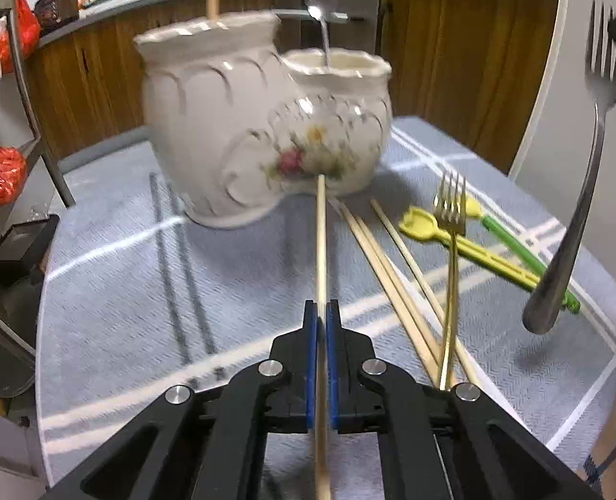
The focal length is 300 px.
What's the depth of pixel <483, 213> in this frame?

Approx. 8 inches

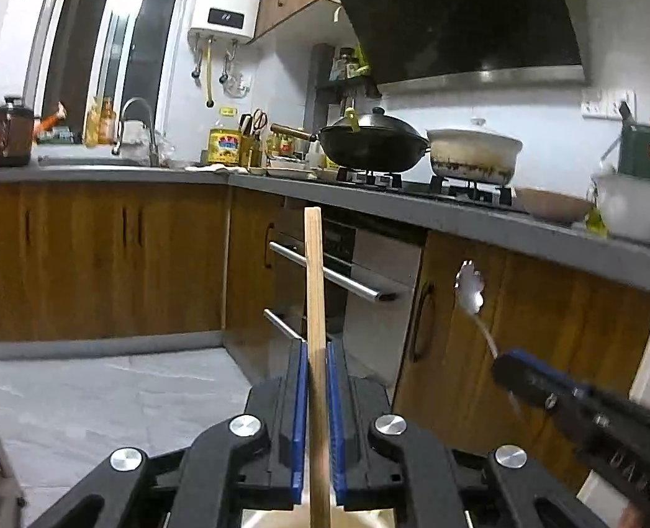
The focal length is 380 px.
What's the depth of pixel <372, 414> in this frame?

Approx. 3 inches

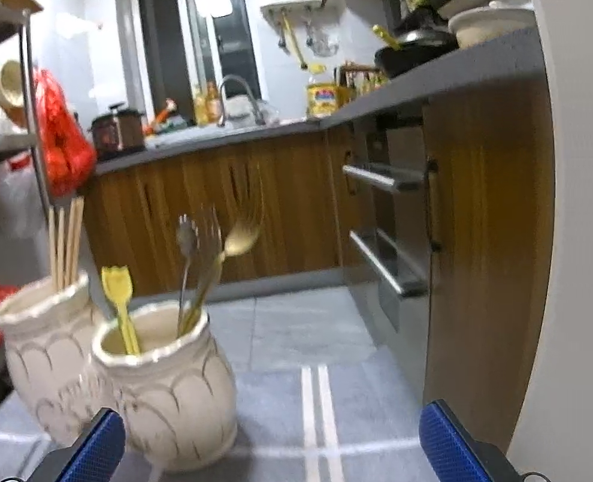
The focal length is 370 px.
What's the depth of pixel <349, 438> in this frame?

Approx. 9 inches

